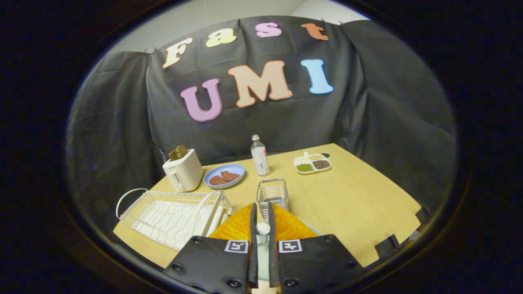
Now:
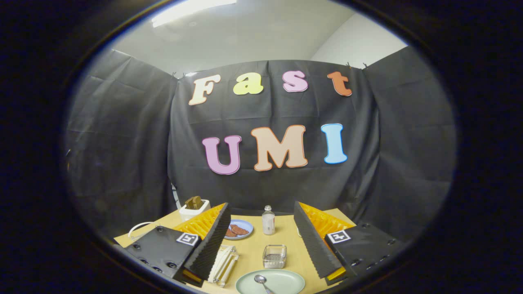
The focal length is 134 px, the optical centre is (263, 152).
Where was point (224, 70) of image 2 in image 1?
[196, 33]
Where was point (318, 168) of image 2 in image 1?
[305, 99]
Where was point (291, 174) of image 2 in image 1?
[277, 107]
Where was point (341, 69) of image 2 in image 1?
[315, 22]
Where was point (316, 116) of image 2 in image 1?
[294, 53]
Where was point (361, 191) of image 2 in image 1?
[355, 126]
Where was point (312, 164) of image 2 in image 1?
[297, 95]
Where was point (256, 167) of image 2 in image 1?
[239, 103]
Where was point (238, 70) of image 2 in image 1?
[210, 31]
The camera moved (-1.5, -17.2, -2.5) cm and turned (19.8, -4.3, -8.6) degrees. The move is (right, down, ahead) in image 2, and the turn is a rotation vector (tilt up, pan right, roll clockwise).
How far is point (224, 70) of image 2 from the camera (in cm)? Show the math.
In image 1: (196, 33)
Lens distortion: too large to triangulate
Estimated depth ≈ 95.2 cm
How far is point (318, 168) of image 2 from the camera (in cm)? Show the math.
In image 1: (305, 99)
Lens distortion: too large to triangulate
Estimated depth ≈ 83.2 cm
